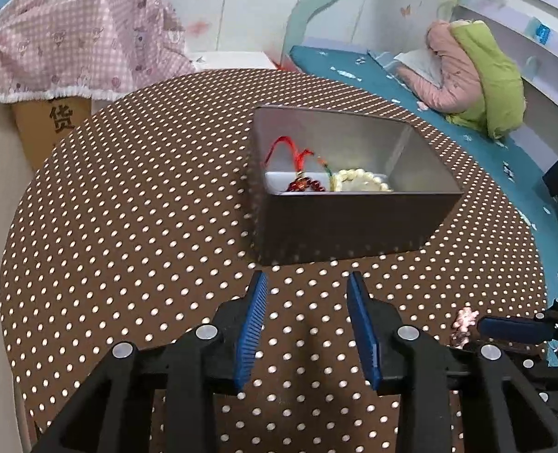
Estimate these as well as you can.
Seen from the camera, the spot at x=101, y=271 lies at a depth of 7 inches.
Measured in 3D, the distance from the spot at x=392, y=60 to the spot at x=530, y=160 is 40 inches.
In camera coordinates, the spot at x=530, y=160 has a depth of 43 inches.
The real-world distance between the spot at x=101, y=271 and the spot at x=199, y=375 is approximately 6 inches.
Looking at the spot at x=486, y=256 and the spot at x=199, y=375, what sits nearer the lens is the spot at x=199, y=375.
